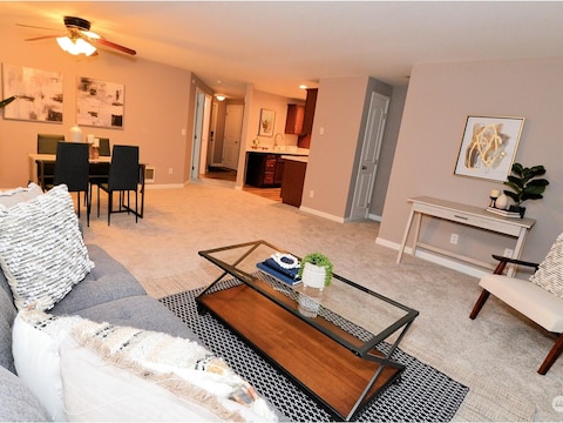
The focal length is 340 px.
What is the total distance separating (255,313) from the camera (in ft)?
7.03

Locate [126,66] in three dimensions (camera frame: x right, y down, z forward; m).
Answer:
(-2.59, -2.40, 5.45)

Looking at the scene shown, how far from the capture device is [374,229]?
552cm

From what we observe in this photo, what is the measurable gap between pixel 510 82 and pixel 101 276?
13.8 ft

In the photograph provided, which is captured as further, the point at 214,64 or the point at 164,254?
the point at 214,64

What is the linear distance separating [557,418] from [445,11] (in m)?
2.62

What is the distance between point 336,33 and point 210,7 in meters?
1.17

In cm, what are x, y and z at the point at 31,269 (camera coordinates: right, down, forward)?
(-100, 23, 128)

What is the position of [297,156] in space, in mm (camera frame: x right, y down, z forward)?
(327, -1199, 7511)

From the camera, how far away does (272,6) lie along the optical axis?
266 cm

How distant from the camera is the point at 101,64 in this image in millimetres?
5179

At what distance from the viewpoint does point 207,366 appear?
2.82ft

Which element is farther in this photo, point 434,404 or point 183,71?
point 183,71

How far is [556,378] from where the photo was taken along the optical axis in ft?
7.43

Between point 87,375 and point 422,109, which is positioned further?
point 422,109

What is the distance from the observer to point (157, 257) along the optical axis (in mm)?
3213

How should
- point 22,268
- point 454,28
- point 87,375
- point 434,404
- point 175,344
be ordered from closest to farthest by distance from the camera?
1. point 87,375
2. point 175,344
3. point 22,268
4. point 434,404
5. point 454,28

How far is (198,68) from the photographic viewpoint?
5.88m

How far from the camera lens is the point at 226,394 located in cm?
73

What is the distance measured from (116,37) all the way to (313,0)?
296 centimetres

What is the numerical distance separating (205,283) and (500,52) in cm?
354

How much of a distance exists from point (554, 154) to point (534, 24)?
146 cm

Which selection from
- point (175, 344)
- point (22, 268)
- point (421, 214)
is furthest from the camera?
point (421, 214)
